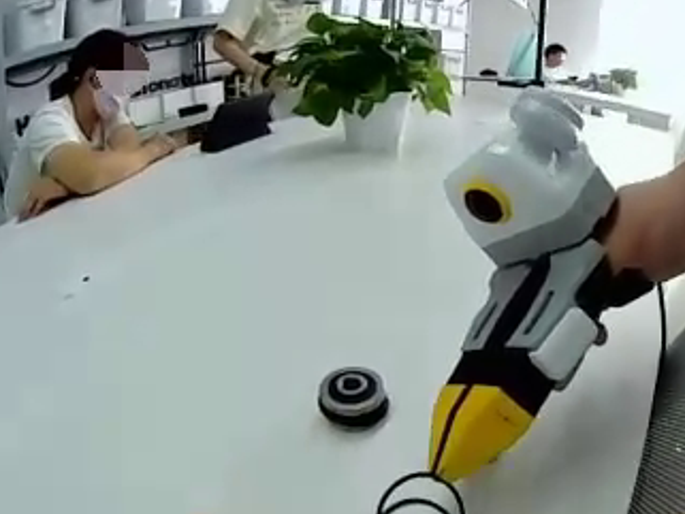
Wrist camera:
Depth-wise, which is further back, point (506,11) or point (210,265)?
point (506,11)
Depth to point (451,216), please. (in m) Leave out the unit.
0.578
Point (628,56) is how far from the camera in m? Leave out the unit.
4.061
how much behind point (240,510) is point (210,212)
(in m) Leave out the unit.
0.457
Depth of point (393,288) from the viewer in m? Leave out the unit.
0.418
